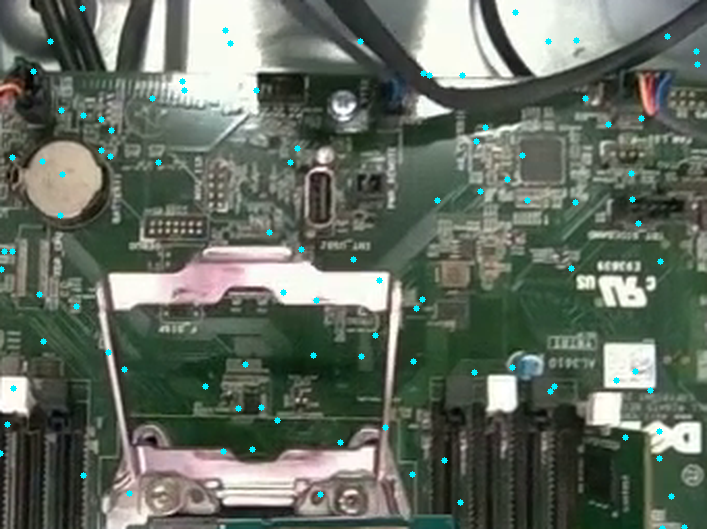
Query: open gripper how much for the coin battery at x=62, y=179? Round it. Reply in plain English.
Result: The coin battery at x=62, y=179 is approximately 0.02 m in width.
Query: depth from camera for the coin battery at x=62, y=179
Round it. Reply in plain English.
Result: The coin battery at x=62, y=179 has a depth from the camera of 0.21 m.
